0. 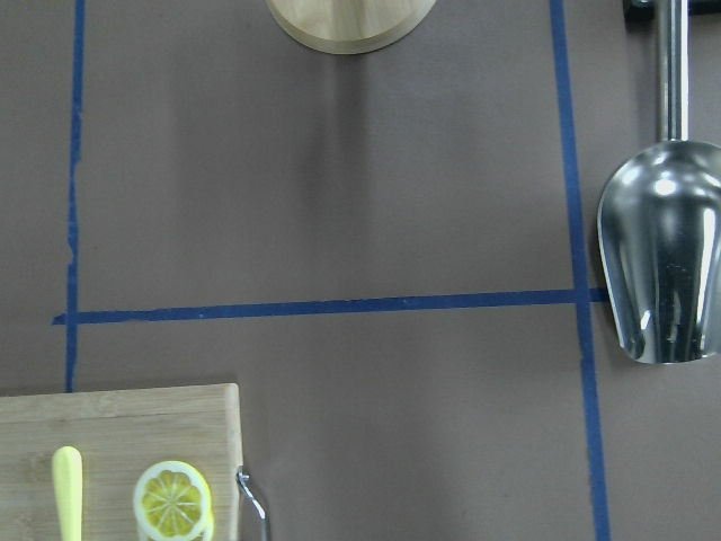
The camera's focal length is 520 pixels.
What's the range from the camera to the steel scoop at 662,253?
34cm.
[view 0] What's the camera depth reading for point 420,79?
41cm.
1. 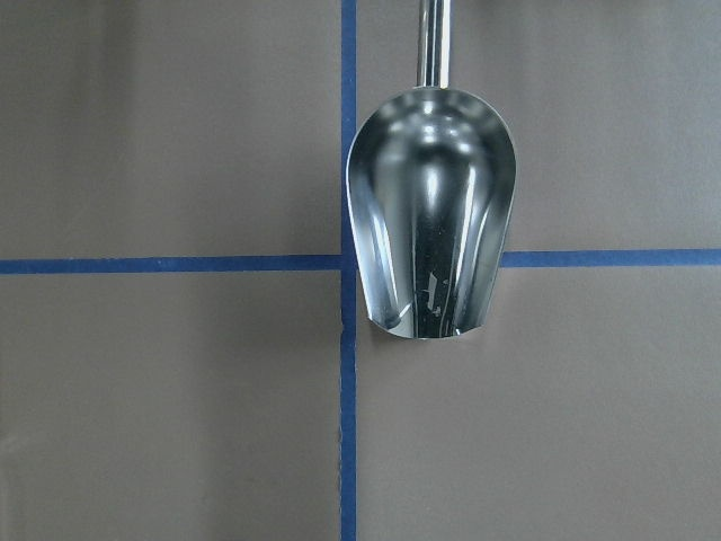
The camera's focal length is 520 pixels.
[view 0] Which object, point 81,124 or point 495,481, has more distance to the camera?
Point 81,124.
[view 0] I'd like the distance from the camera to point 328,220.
41cm.
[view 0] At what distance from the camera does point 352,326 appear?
40cm.
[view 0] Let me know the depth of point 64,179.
44cm.
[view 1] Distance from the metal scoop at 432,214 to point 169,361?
19cm.
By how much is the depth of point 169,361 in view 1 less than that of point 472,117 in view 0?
6cm.
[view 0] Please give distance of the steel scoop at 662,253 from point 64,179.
47cm.
